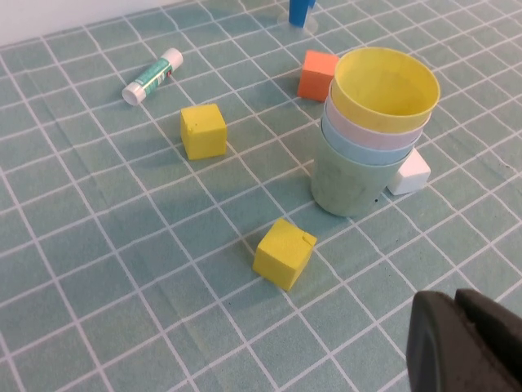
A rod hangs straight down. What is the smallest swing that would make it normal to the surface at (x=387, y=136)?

About 88°.

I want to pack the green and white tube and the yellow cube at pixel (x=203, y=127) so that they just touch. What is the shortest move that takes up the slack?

About 6 centimeters.

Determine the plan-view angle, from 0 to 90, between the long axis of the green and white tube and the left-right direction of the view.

About 60°.

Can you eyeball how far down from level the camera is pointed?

About 51°.

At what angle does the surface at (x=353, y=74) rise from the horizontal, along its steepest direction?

About 82°.

